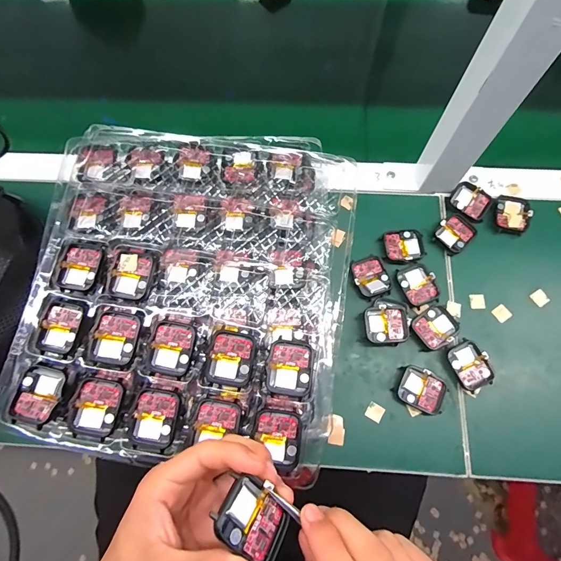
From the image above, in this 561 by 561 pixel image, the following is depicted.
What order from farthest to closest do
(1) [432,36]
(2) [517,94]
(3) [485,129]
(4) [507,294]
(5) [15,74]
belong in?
(5) [15,74] > (1) [432,36] > (4) [507,294] > (3) [485,129] > (2) [517,94]

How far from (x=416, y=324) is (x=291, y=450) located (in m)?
0.183

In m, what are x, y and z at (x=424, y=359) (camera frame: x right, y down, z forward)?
(0.149, 0.081, 0.358)

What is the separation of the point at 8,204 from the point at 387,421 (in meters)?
0.469

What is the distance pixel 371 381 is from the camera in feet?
1.157

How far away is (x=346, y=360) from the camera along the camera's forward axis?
0.359 m

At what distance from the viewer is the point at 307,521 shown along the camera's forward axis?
0.662 ft

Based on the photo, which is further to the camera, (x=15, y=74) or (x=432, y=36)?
(x=15, y=74)

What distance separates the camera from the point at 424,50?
65.3cm

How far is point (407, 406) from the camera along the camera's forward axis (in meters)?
0.341

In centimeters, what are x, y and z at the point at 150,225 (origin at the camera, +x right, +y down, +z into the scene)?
(-12.4, -5.3, 33.1)

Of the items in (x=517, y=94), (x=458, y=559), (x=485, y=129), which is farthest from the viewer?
(x=458, y=559)

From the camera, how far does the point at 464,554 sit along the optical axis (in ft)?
3.002

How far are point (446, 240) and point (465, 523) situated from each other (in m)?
0.940

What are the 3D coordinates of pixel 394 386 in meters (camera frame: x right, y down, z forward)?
(0.114, 0.106, 0.348)

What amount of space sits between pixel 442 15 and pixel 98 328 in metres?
0.739

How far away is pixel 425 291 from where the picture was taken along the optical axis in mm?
369

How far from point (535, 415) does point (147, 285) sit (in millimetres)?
387

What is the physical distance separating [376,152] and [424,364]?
0.281 m

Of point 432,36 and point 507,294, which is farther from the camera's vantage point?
point 432,36

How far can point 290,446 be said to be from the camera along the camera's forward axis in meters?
0.271

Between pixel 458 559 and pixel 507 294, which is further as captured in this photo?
pixel 458 559

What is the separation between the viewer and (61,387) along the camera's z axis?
0.285 meters
